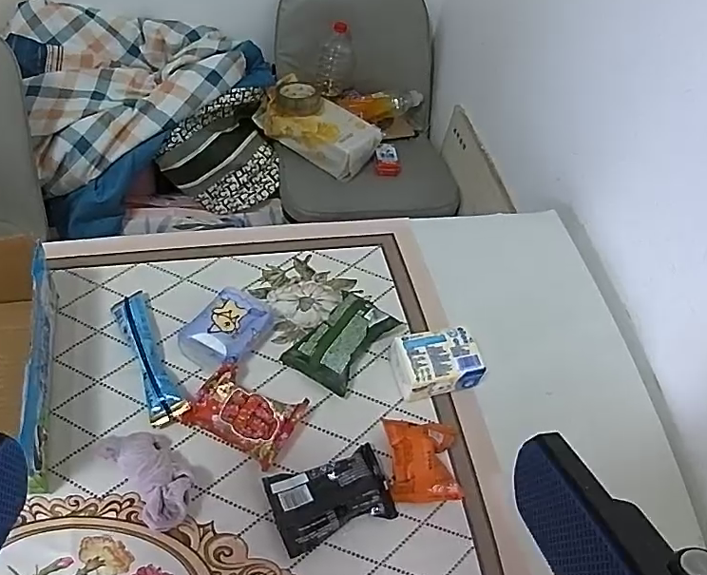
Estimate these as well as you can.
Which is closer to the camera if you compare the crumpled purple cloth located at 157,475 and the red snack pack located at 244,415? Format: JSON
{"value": "crumpled purple cloth"}
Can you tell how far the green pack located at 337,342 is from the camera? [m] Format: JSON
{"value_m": 0.647}
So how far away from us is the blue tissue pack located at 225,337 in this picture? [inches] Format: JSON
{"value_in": 25.1}
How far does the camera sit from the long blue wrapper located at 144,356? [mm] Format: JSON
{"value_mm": 595}
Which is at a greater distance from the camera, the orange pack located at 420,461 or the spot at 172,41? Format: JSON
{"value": "spot at 172,41"}
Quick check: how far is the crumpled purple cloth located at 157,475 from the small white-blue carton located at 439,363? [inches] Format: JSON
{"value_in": 12.7}
